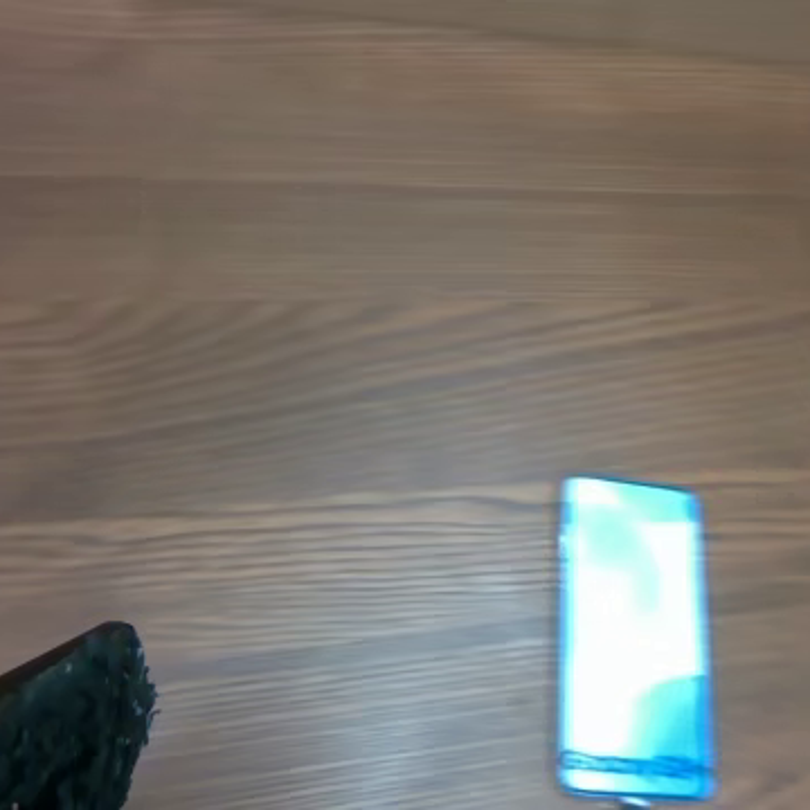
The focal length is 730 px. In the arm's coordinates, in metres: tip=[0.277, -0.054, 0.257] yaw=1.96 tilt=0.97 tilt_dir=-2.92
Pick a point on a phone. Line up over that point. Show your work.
Phone: at (633, 734)
Going straight down, the gripper lands at: (359, 758)
Gap right in the picture ≈ 0.129 m
Gap up in the picture ≈ 0.013 m
Picture right, in the arm's axes = (cos(yaw), sin(yaw)) = (cos(1.96), sin(1.96)) = (-0.379, 0.925)
Picture up, in the arm's axes = (-sin(yaw), cos(yaw)) = (-0.925, -0.379)
Move = gap right × picture right + gap up × picture up = 0.129 × (-0.379, 0.925) + 0.013 × (-0.925, -0.379) = (-0.061, 0.114) m
New position = tip + move = (0.277, -0.054) + (-0.061, 0.114) = (0.216, 0.060) m
Length of the move = √((-0.061)² + 0.114²) = 0.129 m
Already lined up (within 0.02 m)? 0.129 ≥ 0.02, so no
